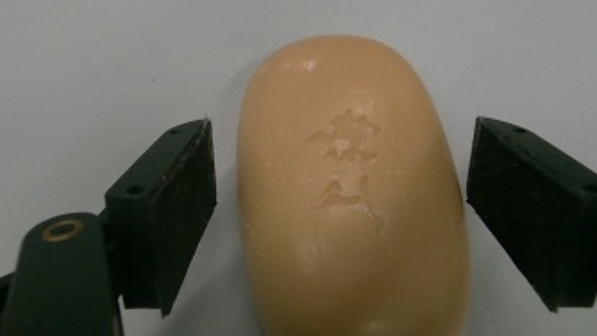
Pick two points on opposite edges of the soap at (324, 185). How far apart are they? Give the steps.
True span ~ 5.6 cm
Opposite edges: (238, 185), (458, 185)
Span in the image = 458 - 238 = 220 px
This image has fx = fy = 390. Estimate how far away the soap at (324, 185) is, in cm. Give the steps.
Distance from the camera = focal length * true span / span in the image = 390 * 5.6 / 220 = 9.9 cm
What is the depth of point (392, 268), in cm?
8.9
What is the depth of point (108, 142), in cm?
12.5
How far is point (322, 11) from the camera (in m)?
0.146
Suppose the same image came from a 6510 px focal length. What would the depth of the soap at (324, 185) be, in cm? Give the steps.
Distance from the camera = focal length * true span / span in the image = 6510 * 5.6 / 220 = 165.7 cm
